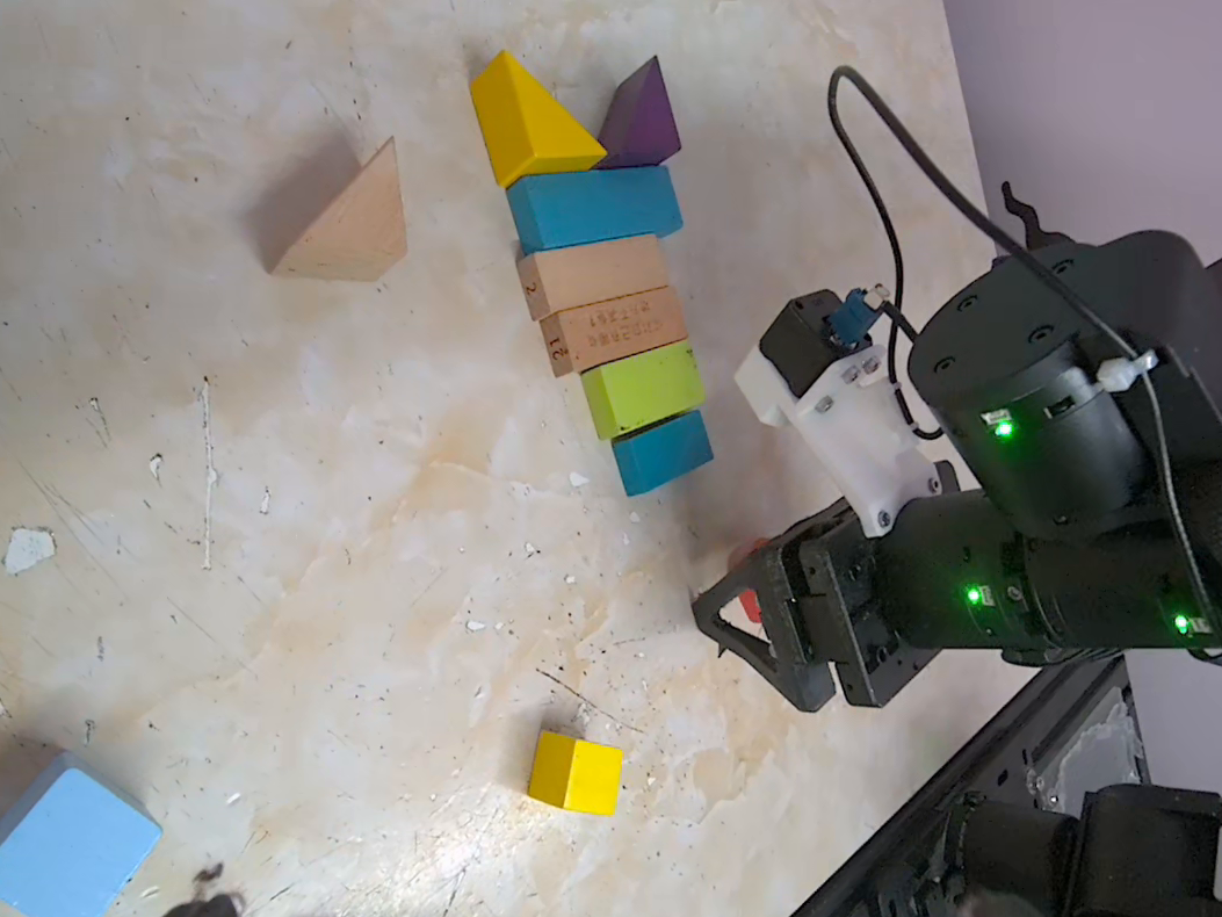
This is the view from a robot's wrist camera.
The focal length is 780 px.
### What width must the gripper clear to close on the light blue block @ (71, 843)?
Approx. 0.033 metres.

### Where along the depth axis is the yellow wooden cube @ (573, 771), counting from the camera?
Approx. 0.298 metres.

